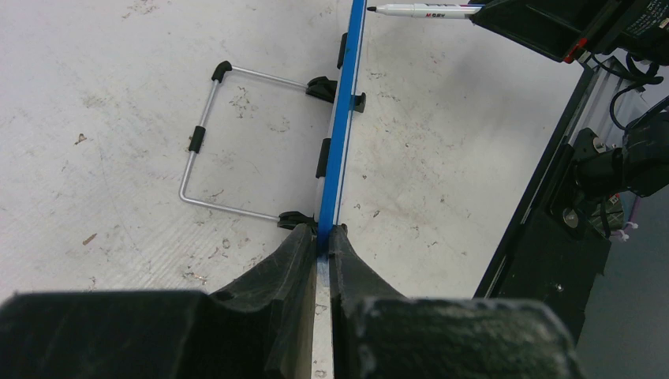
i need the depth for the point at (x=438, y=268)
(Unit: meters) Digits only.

0.396

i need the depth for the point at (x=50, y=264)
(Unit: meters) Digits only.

0.277

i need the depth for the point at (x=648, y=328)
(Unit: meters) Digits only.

0.485

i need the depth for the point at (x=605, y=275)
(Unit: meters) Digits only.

0.485

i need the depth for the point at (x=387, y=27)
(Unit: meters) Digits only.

0.468

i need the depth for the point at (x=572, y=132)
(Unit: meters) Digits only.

0.532

